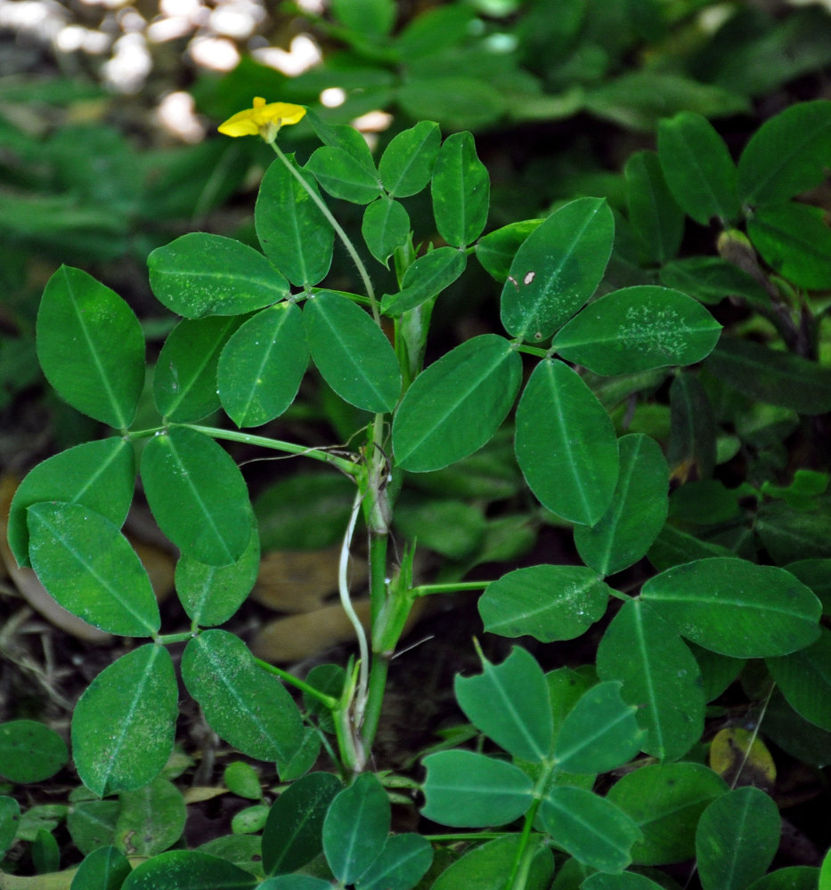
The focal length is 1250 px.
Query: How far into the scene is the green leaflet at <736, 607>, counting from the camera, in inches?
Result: 9.4 in
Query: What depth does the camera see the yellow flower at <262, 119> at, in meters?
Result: 0.236 m
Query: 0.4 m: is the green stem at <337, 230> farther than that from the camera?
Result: Nope
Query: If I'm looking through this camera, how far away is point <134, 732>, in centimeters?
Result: 23.4 cm
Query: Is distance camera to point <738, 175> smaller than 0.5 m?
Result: Yep
